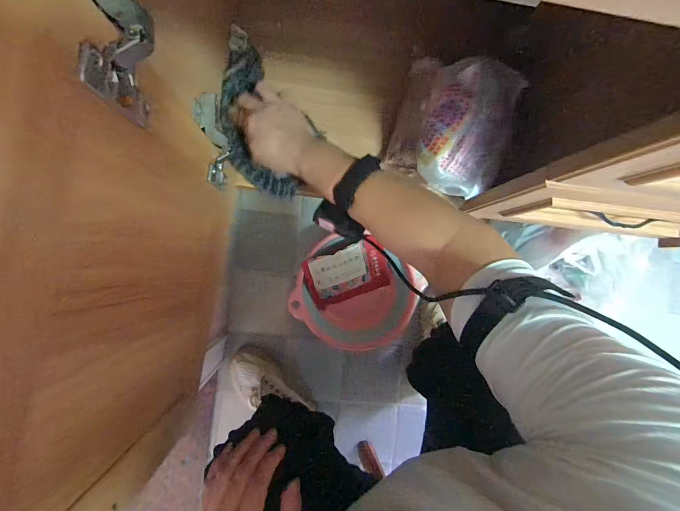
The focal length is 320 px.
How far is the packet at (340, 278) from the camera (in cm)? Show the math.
Opposite edges: (306, 287), (384, 257)
True size ≈ 20.0 cm
Size in the image = √((384 - 306)² + (287 - 257)²) = 84 px
Distance = focal length · true size / size in the image = 320 · 20.0 / 84 = 76.2 cm
